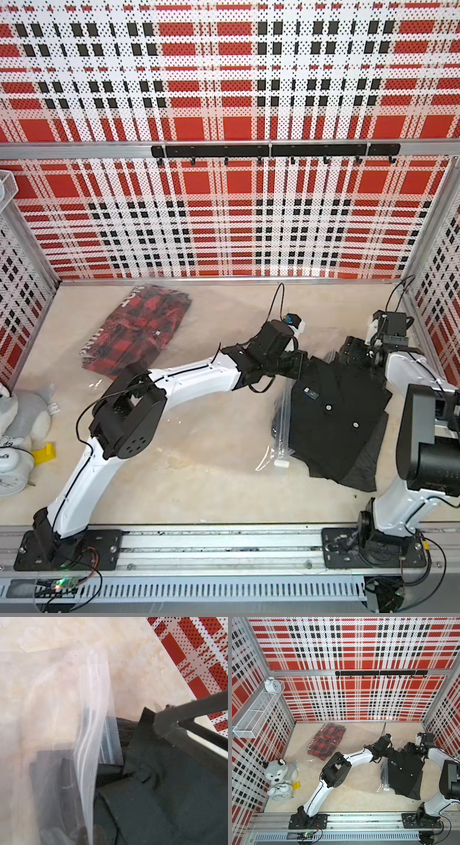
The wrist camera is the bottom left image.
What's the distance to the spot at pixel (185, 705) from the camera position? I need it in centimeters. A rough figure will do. Somewhere near 13 cm.
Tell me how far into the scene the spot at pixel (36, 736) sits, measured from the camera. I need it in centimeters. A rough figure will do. About 16 cm.
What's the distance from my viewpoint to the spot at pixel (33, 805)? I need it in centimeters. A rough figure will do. It's about 14 cm away.
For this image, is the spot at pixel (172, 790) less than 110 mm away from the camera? no
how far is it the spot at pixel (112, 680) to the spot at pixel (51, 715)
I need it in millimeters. Close to 112 mm.
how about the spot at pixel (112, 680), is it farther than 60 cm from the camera no
